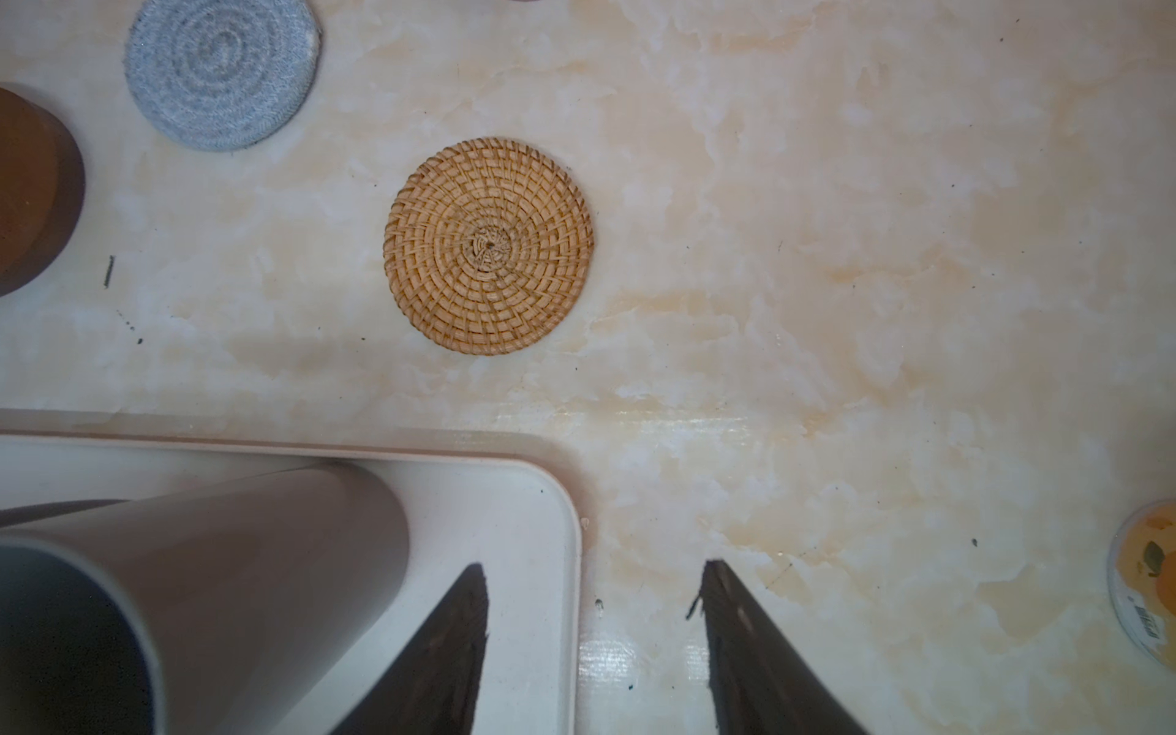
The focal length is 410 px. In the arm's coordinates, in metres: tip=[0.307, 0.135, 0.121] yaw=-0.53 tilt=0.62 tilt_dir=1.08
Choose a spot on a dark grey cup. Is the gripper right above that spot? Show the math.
Dark grey cup: at (210, 573)
Spot straight below the gripper: (595, 495)
Error right in the picture ≈ -0.098 m
Error up in the picture ≈ -0.001 m
Picture right, in the arm's axes = (cos(yaw), sin(yaw)) = (cos(-0.53), sin(-0.53)) = (0.863, -0.506)
Picture up, in the arm's axes = (-sin(yaw), cos(yaw)) = (0.506, 0.863)
Move = error right × picture right + error up × picture up = -0.098 × (0.863, -0.506) + (-0.001) × (0.506, 0.863) = (-0.085, 0.049) m
Goal = tip + move = (0.307, 0.135) + (-0.085, 0.049) = (0.222, 0.184) m
Length of the move = √((-0.085)² + 0.049²) = 0.098 m
Lined up (within 0.02 m)? 0.098 ≥ 0.02, so no
